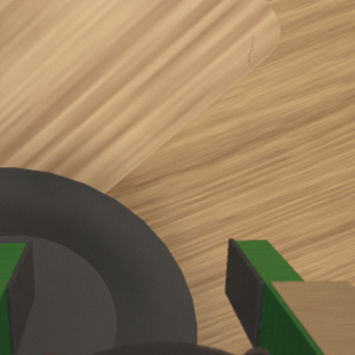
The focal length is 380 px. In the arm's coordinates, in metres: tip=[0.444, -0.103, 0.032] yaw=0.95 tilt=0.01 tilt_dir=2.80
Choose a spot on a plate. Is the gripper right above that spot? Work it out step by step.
Plate: pixel (75, 267)
Going straight down, the gripper lands at: (127, 230)
Offset right in the image ~ -0.023 m
Offset up in the image ~ -0.023 m
Image right, in the arm's axes = (cos(yaw), sin(yaw)) = (cos(0.95), sin(0.95)) = (0.582, 0.813)
Image up, in the arm's axes = (-sin(yaw), cos(yaw)) = (-0.813, 0.582)
Move = offset right * image right + offset up * image up = -0.023 * (0.582, 0.813) + (-0.023) * (-0.813, 0.582) = (0.005, -0.032) m
Goal = tip + move = (0.444, -0.103) + (0.005, -0.032) = (0.449, -0.135) m
Distance to move = sqrt(0.005**2 + (-0.032)**2) = 0.032 m
Lined up (within 0.02 m)? 0.032 >= 0.02, so no
